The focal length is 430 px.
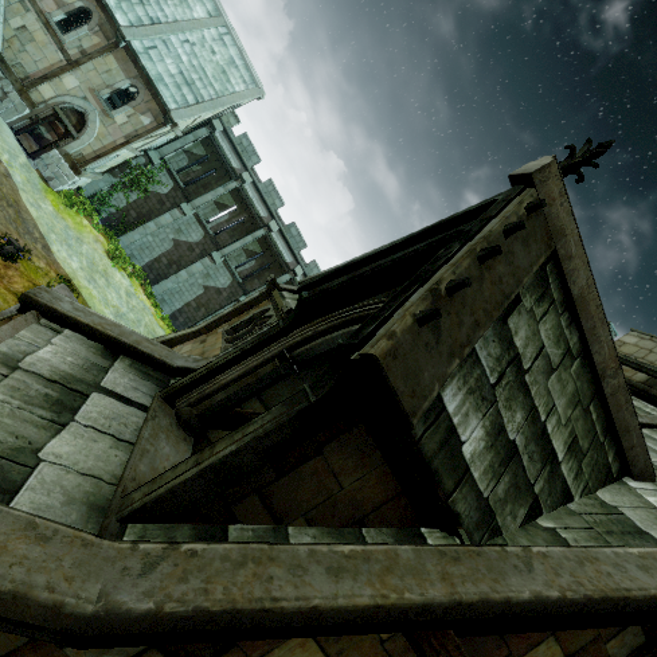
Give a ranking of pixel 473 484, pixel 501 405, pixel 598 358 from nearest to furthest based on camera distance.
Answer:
pixel 473 484, pixel 501 405, pixel 598 358

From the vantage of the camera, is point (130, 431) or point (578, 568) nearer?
point (578, 568)

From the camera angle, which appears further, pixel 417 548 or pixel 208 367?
pixel 208 367

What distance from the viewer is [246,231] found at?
30555 millimetres

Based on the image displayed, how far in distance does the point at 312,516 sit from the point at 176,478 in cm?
128

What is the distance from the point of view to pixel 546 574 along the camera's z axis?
3.81 meters

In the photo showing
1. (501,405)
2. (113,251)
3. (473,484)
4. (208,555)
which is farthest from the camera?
(113,251)

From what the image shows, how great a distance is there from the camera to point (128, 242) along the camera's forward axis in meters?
28.3

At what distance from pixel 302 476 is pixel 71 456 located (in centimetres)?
209

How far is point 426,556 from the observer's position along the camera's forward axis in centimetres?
372

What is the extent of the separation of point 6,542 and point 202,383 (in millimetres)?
3149

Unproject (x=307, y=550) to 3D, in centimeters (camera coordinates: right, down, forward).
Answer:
(-16, 174, 352)

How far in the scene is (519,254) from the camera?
4544 mm

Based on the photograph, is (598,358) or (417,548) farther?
(598,358)

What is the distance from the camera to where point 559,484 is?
5.22 meters

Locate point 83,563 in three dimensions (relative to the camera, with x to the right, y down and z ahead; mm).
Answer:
(-1572, 1508, 2937)

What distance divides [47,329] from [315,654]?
4.96m

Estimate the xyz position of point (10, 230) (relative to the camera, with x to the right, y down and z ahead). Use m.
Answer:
(-12.66, -3.97, 17.49)

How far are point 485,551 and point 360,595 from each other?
1.40 meters

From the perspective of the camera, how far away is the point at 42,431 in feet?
13.5

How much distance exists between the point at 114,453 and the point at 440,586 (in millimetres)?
3213

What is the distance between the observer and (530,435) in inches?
190

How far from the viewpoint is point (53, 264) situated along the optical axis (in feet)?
63.1
